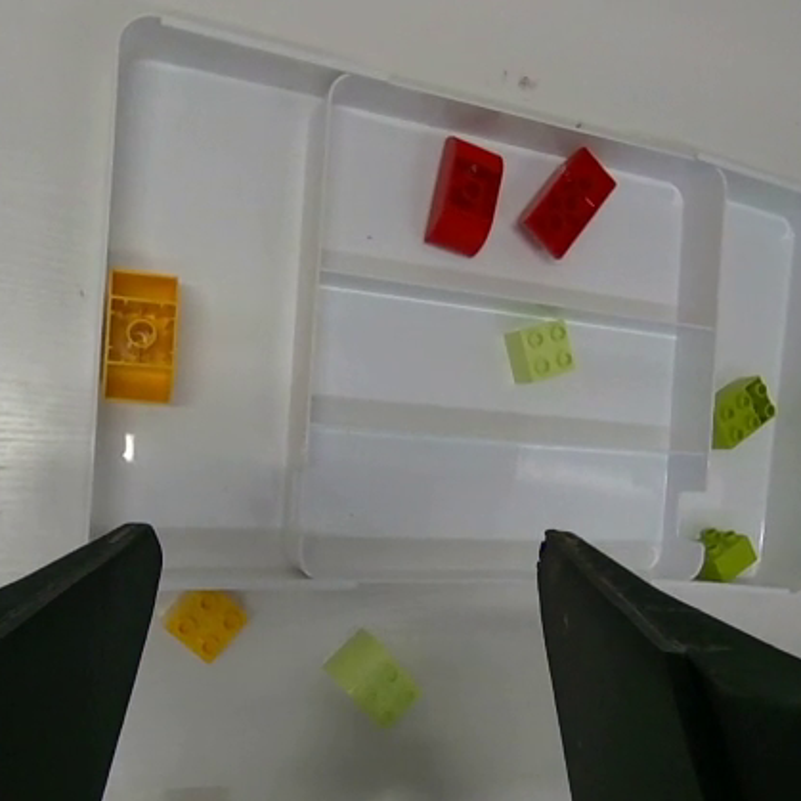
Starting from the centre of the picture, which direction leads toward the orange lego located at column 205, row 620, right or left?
left
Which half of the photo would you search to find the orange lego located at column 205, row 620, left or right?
left
